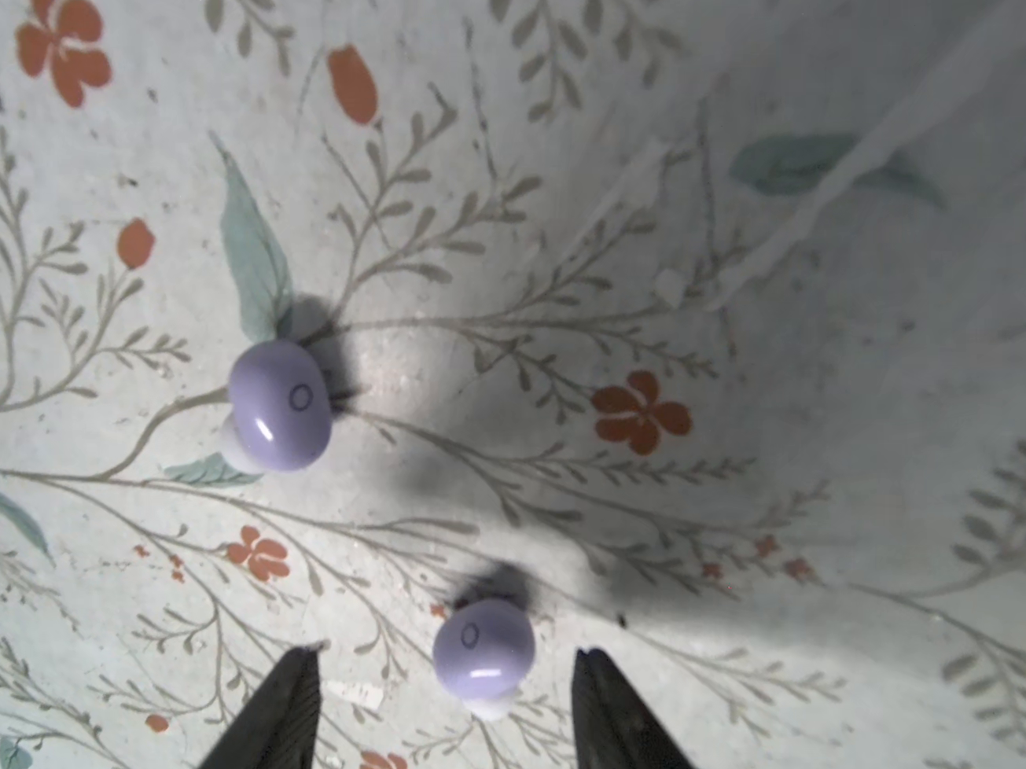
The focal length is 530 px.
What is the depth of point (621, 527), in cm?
9.5
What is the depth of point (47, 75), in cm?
8.5
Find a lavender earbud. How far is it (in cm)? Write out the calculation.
Location: (277, 428)
Opposite edges: (233, 406), (329, 406)
Apparent size = 329 - 233 = 96 px
Physical size ≈ 1.5 cm
Depth = focal length * physical size / apparent size = 530 * 1.5 / 96 = 8.3 cm
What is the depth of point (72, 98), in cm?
8.6
